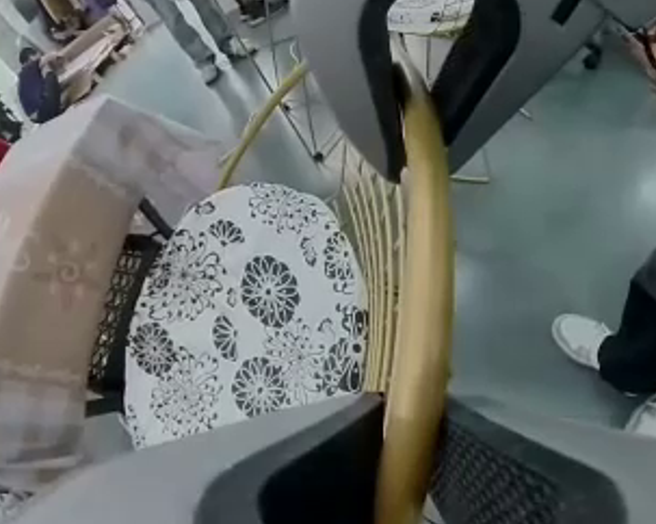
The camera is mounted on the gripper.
Comparing the spot at pixel (x=566, y=304) with the spot at pixel (x=252, y=393), the nearer to the camera is the spot at pixel (x=252, y=393).
Between the spot at pixel (x=555, y=165) and the spot at pixel (x=347, y=128), the lens is nearest to the spot at pixel (x=347, y=128).
The camera sees the spot at pixel (x=581, y=120) at a depth of 81 cm.
The distance from the camera to the spot at pixel (x=470, y=358) is 72 cm.
The estimated depth of the spot at pixel (x=146, y=68) from the camera is 251 cm.
